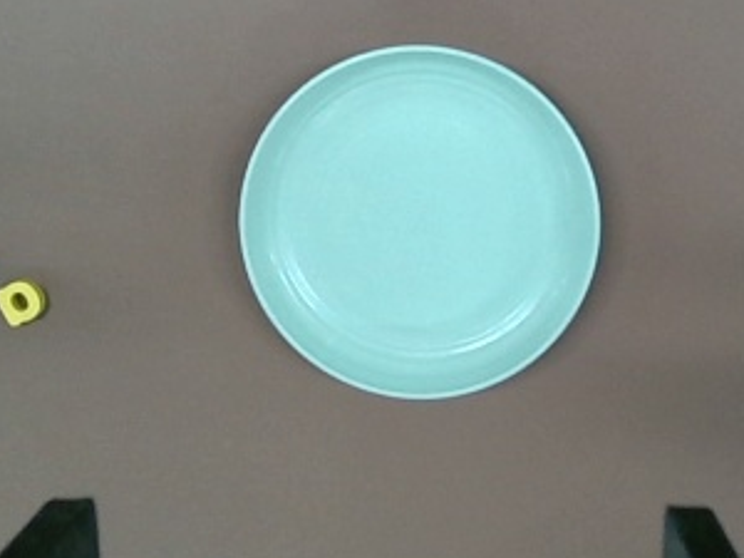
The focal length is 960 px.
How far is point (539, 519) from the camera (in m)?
0.579
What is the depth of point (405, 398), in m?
0.551
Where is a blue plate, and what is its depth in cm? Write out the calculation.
Location: (422, 204)
Edges: (241, 223), (598, 223)
Apparent size = 598 - 241 = 357 px
True size ≈ 19.8 cm
Depth = focal length * true size / apparent size = 960 * 19.8 / 357 = 53.2 cm
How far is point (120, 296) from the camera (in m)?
0.572
